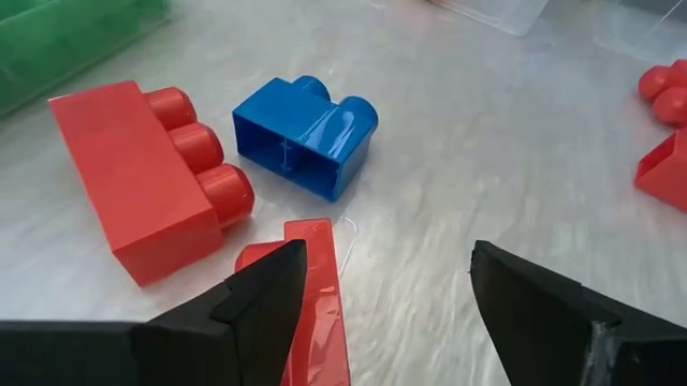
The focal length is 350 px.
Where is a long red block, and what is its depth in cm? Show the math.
Position in the image: (150, 182)
Edges: (88, 197), (218, 139)
Size in the image = √((218 - 88)² + (197 - 139)²) = 142 px
True size ≈ 5.5 cm
Distance from the camera = focal length × true size / size in the image = 350 × 5.5 / 142 = 13.6 cm
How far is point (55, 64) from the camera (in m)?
0.196
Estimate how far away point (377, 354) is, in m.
0.139
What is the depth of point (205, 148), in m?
0.156
